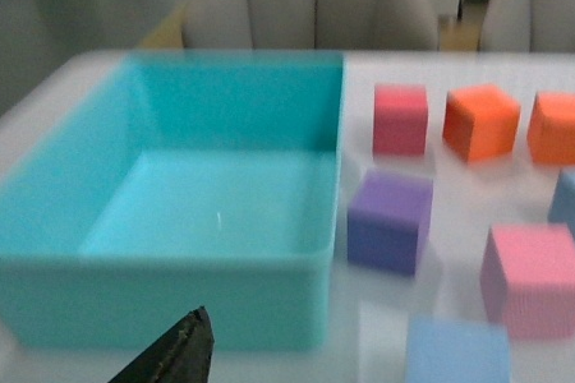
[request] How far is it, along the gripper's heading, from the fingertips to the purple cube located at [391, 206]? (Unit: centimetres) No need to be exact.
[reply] 27 cm
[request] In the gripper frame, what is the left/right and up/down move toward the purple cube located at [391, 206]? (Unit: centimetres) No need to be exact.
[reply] 2 cm right, 14 cm down
